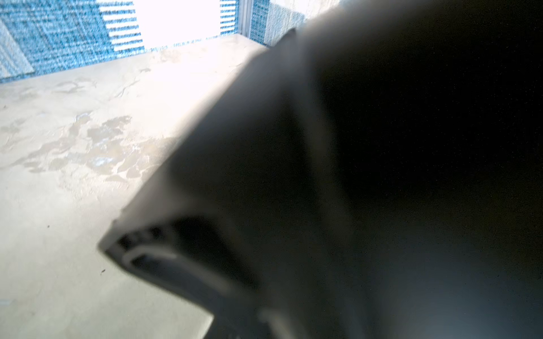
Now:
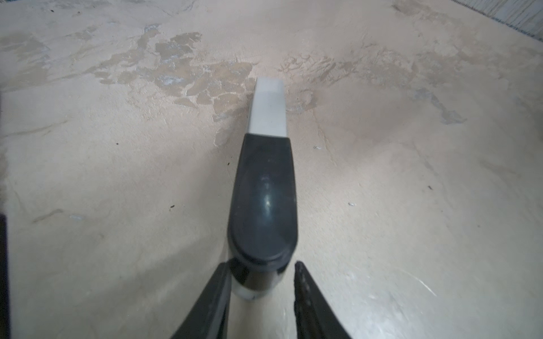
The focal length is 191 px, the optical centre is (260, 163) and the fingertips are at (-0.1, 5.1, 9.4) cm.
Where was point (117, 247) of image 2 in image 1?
[48, 319]
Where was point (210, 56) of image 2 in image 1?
[139, 135]
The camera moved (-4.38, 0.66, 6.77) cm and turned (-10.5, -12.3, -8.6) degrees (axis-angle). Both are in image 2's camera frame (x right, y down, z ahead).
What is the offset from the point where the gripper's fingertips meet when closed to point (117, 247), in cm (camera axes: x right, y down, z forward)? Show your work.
Match in image 1: (48, 319)
Lens distortion: small, but non-square pixels can throw off triangulation
Depth ≈ 12.3 cm
Right of the camera ≈ -9.2 cm
Down from the camera ≈ 5.1 cm
From the fingertips = (right, down, depth) - fingertips = (-9.2, 5.1, 12.3) - (-0.1, 5.1, 9.4) = (-9.1, 0.0, 2.9) cm
Between the fingers? no
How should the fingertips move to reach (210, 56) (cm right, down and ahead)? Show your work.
Match in image 1: (139, 135)
Lens distortion: small, but non-square pixels can throw off triangulation
Depth ≈ 22.5 cm
Right of the camera ≈ -5.9 cm
Down from the camera ≈ -11.9 cm
From the fingertips = (right, down, depth) - fingertips = (-5.9, -11.9, 22.5) - (-0.1, 5.1, 9.4) = (-5.8, -17.0, 13.1) cm
Between the fingers? no
